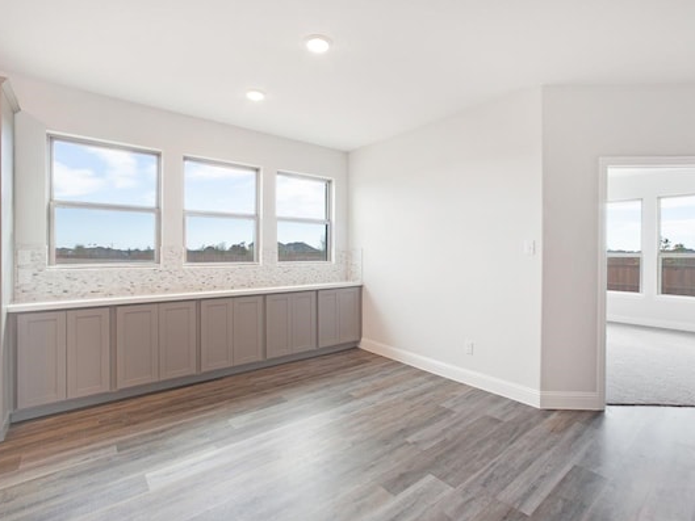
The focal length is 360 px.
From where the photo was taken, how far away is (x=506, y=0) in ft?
6.57

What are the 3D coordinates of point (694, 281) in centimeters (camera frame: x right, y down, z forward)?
(576, 35, 583)

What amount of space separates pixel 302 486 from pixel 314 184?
3.81 meters

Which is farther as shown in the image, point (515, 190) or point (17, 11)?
point (515, 190)

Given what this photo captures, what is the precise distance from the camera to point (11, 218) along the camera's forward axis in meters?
3.01

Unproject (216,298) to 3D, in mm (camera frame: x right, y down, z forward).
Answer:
(-1326, 385, 3762)

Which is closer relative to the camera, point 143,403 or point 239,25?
point 239,25

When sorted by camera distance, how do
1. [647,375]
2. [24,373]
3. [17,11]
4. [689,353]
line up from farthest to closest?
[689,353] → [647,375] → [24,373] → [17,11]

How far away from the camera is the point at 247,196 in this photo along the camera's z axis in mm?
4479

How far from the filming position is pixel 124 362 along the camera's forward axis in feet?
10.7

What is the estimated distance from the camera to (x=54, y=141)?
3.36 meters

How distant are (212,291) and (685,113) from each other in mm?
4508

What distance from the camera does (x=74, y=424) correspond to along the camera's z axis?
287 centimetres

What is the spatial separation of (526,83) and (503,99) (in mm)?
301

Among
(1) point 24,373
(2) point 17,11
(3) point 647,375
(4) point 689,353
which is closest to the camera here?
(2) point 17,11

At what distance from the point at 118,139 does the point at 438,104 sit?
306 cm

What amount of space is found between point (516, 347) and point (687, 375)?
213 centimetres

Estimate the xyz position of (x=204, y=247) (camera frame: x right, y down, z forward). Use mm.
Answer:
(-1595, -149, 4152)

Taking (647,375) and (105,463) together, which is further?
(647,375)

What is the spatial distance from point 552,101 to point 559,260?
1335mm

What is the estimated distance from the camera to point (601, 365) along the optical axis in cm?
297

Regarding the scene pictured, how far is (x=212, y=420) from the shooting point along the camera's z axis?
113 inches

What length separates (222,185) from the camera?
4.29 m
